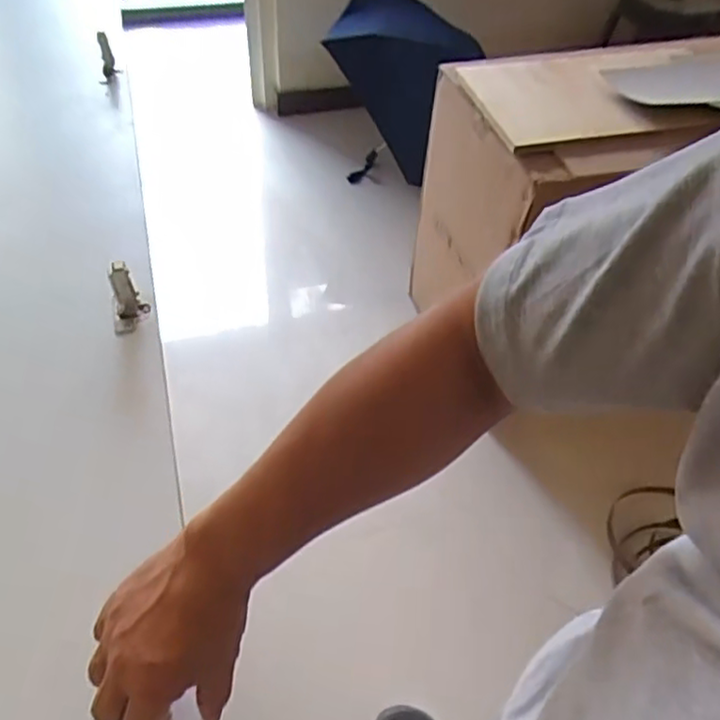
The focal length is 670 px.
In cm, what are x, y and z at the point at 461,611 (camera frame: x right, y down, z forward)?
(17.9, 44.4, 117.7)

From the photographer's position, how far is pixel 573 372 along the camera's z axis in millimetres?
308

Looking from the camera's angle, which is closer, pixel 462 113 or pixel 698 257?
pixel 698 257

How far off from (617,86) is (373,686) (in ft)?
3.979

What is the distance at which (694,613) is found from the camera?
0.267 m

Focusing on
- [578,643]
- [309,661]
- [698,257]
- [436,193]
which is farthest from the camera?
[436,193]

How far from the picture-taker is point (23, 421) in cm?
77.0

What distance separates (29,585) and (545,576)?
853mm

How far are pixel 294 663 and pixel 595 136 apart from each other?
3.486 ft

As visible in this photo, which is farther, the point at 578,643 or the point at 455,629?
the point at 455,629

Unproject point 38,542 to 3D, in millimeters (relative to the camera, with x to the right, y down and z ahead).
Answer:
(-345, 196, 712)

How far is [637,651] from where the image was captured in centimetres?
29.2

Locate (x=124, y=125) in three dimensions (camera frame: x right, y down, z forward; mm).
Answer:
(-344, -343, 973)

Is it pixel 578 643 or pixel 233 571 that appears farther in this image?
pixel 578 643

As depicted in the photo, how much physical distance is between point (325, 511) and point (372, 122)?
1983 millimetres

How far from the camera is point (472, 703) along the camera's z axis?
1.161 m

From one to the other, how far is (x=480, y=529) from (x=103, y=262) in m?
0.750

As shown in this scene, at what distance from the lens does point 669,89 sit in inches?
53.53

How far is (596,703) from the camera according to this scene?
29.8cm

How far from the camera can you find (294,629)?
43.77 inches

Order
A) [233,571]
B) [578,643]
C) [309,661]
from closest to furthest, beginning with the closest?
[233,571]
[578,643]
[309,661]

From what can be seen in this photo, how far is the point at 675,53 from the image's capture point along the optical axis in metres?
1.368

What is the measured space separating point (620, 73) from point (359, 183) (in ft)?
3.718
